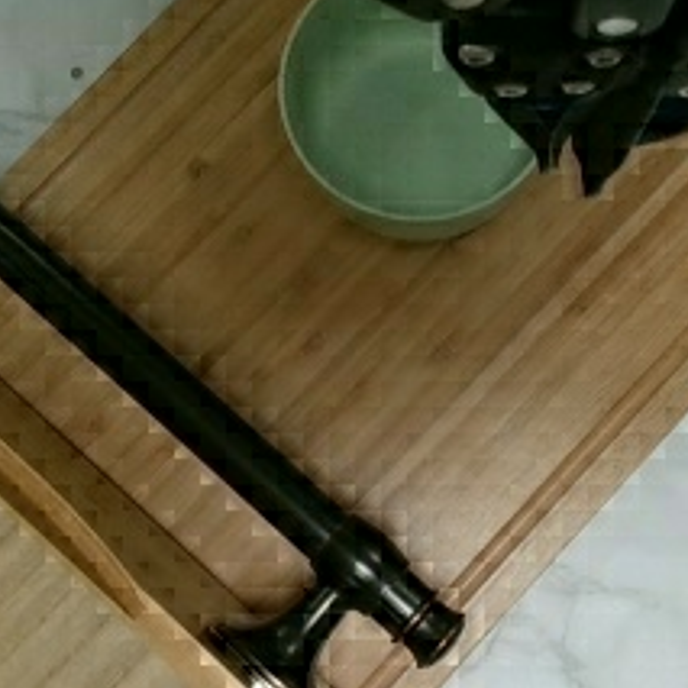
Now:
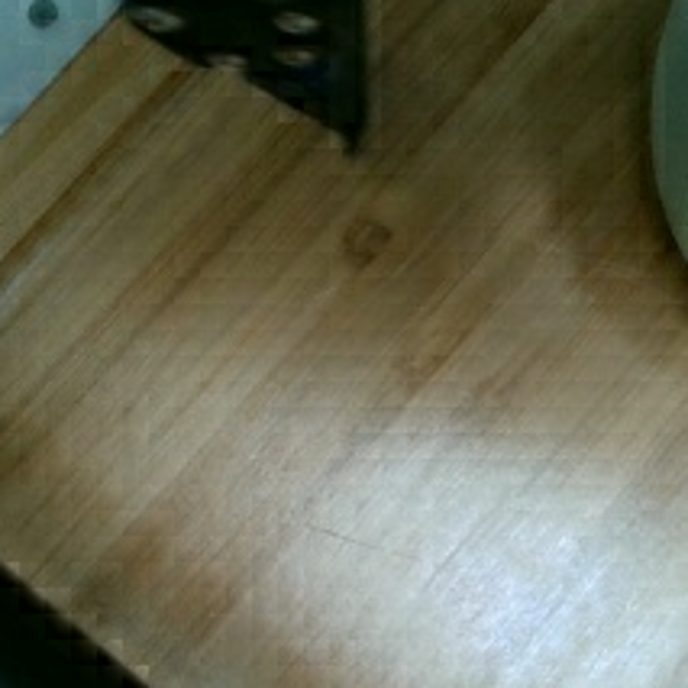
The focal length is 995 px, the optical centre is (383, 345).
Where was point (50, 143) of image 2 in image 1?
[74, 125]
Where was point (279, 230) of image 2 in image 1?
[163, 162]
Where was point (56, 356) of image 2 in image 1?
[72, 208]
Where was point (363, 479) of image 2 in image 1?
[190, 261]
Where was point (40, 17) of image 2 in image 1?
[76, 74]
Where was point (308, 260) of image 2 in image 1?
[174, 174]
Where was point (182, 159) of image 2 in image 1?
[126, 133]
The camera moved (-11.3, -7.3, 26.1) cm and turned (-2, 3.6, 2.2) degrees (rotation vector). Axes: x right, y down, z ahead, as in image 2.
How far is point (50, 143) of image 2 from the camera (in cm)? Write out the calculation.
Match in image 1: (74, 125)
Lens distortion: small
Without the rotation = (74, 125) rotated by (2, -3.6, -2.2) degrees = (-8, 97)
Disparity in x = -8 - 50 = -58 px
Pixels from centre = -8 - 383 = -391 px
Depth = (focal length · move right - pixels from centre · move ahead) / disparity = (995 · (-11.3) - (-391) · 26.1) / (-58) = (-11243.5 - (-10205.1)) / (-58) = -1038.4 / (-58) = 17.9 cm
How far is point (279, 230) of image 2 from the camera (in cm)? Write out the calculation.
Match in image 1: (163, 162)
Lens distortion: small
Without the rotation = (163, 162) rotated by (2, -3.6, -2.2) degrees = (87, 133)
Disparity in x = 87 - 279 = -192 px
Pixels from centre = 87 - 383 = -296 px
Depth = (focal length · move right - pixels from centre · move ahead) / disparity = (995 · (-11.3) - (-296) · 26.1) / (-192) = (-11243.5 - (-7725.6)) / (-192) = -3517.9 / (-192) = 18.3 cm
